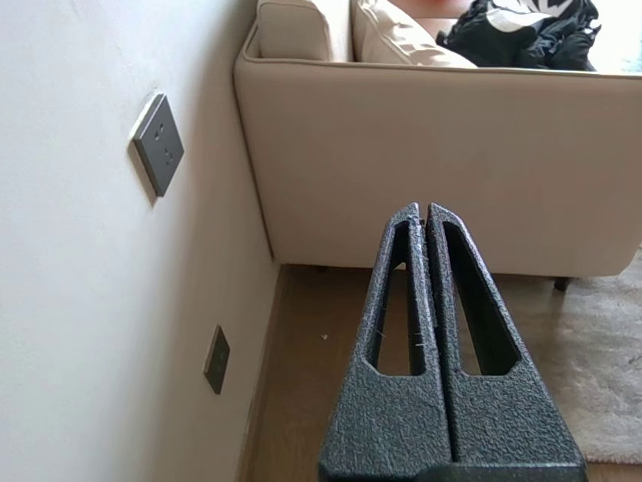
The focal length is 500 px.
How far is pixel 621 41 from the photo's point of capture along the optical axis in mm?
2118

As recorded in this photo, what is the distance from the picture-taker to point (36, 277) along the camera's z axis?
401mm

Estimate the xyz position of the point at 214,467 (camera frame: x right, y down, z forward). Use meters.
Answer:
(-0.175, 0.376, 0.849)

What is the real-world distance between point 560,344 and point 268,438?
0.730 meters

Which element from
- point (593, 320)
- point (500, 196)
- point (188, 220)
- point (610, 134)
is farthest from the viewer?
point (593, 320)

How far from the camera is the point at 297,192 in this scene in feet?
3.367

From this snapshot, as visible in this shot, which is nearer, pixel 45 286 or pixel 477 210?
pixel 45 286

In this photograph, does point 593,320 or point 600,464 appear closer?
point 600,464

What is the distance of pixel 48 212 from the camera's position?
1.354 ft

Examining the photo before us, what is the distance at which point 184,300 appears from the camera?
0.693 metres

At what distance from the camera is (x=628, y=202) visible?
37.13 inches

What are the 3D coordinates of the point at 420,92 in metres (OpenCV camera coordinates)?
(0.164, -0.243, 0.813)

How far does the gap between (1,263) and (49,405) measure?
130 mm

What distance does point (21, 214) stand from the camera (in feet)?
1.259

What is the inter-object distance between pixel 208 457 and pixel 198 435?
0.235 ft

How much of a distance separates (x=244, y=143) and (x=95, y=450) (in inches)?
22.93

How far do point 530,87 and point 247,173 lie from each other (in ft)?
1.720

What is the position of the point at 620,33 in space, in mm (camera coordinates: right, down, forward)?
(1372, -957, 2170)

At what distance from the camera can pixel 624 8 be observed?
2327mm

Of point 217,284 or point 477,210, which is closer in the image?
point 217,284

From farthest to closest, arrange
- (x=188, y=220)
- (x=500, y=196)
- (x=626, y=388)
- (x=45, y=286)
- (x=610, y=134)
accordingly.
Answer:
(x=626, y=388)
(x=500, y=196)
(x=610, y=134)
(x=188, y=220)
(x=45, y=286)

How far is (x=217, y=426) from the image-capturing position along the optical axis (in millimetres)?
855

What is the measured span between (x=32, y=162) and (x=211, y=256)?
16.05 inches
